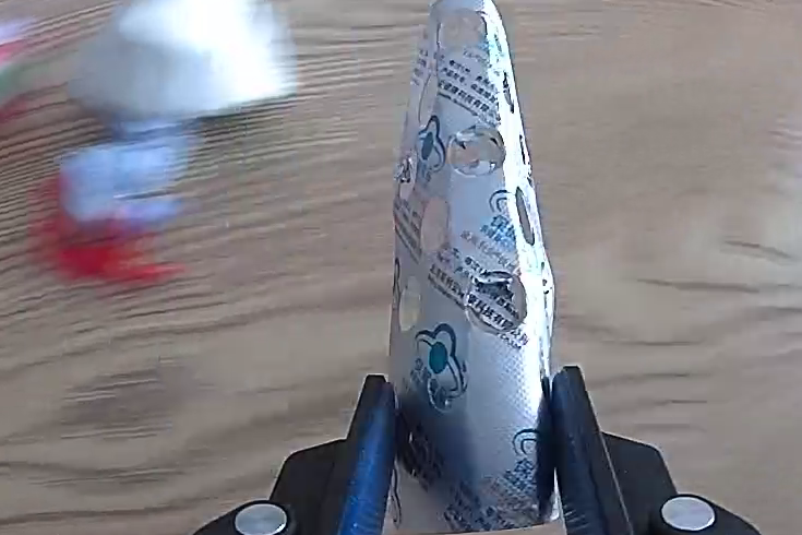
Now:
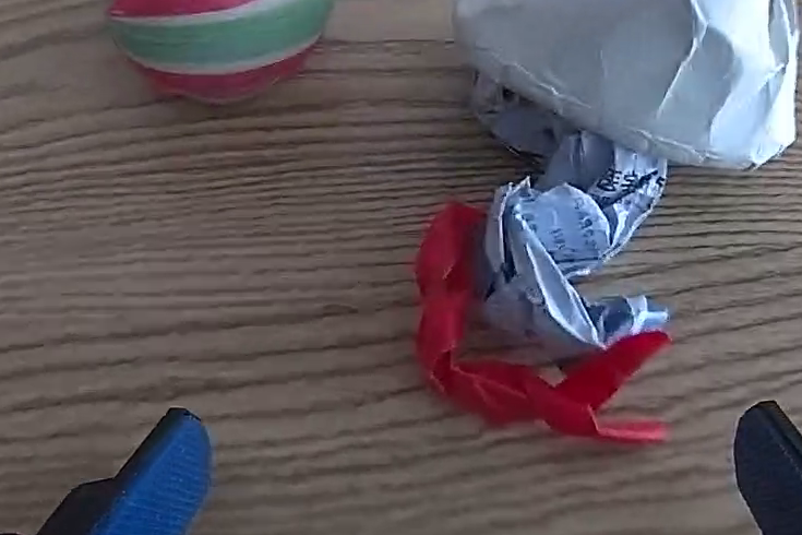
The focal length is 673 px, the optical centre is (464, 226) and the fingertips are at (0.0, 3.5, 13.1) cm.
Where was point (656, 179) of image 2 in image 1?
[176, 130]
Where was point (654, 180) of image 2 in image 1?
[175, 131]
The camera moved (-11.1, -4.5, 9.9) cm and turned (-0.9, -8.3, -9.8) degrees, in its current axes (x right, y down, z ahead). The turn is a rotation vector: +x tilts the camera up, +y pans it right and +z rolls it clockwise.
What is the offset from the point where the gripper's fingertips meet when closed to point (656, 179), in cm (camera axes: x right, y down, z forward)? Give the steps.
Match in image 1: (176, 130)
Lens distortion: too large to triangulate
Depth ≈ 14.8 cm
Right of the camera = (x − centre x) × depth ÷ focal length = (656 − 464) × 14.8 ÷ 673 = 4.2 cm
Down from the camera = (y − centre y) × depth ÷ focal length = (179 − 226) × 14.8 ÷ 673 = -1.0 cm
From the fingertips = (right, down, depth) − fingertips = (4.2, -1.0, 14.8) − (0.0, 3.5, 13.1) = (4.2, -4.5, 1.7) cm
Between the fingers? no
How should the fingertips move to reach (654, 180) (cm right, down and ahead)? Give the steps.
Match in image 1: (175, 131)
Lens distortion: too large to triangulate
Depth ≈ 14.8 cm
Right of the camera = (x − centre x) × depth ÷ focal length = (654 − 464) × 14.8 ÷ 673 = 4.2 cm
Down from the camera = (y − centre y) × depth ÷ focal length = (180 − 226) × 14.8 ÷ 673 = -1.0 cm
From the fingertips = (right, down, depth) − fingertips = (4.2, -1.0, 14.8) − (0.0, 3.5, 13.1) = (4.2, -4.5, 1.7) cm
Between the fingers? no
